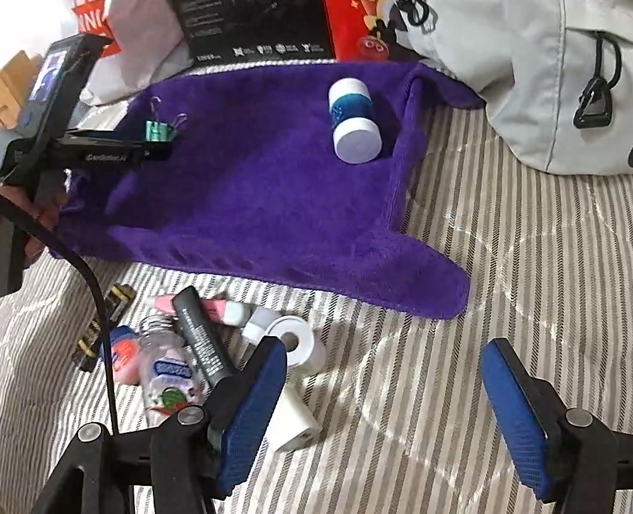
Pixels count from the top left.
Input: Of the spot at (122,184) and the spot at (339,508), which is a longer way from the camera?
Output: The spot at (122,184), I'd say.
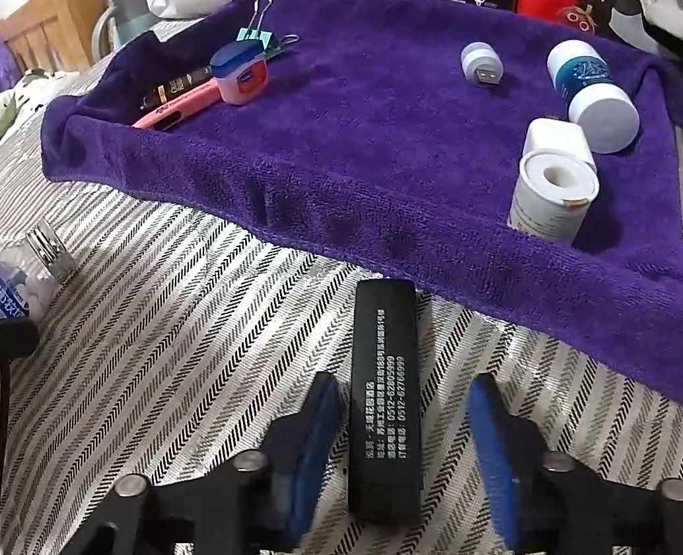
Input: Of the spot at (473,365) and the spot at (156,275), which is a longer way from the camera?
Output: The spot at (156,275), I'd say.
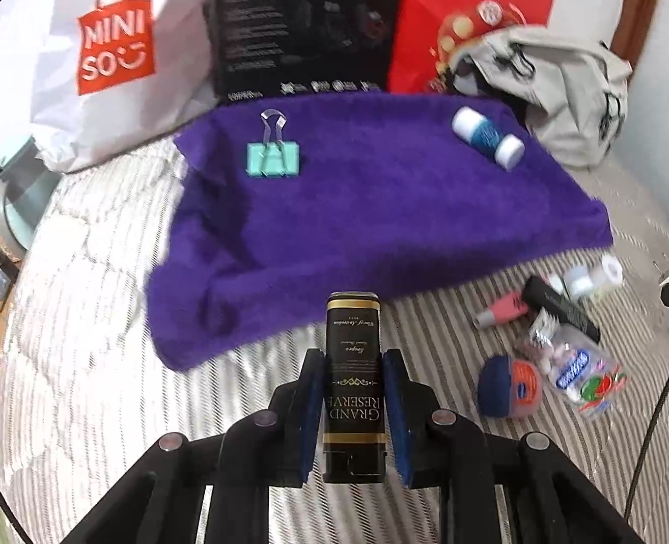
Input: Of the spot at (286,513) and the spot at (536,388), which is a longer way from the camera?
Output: The spot at (536,388), I'd say.
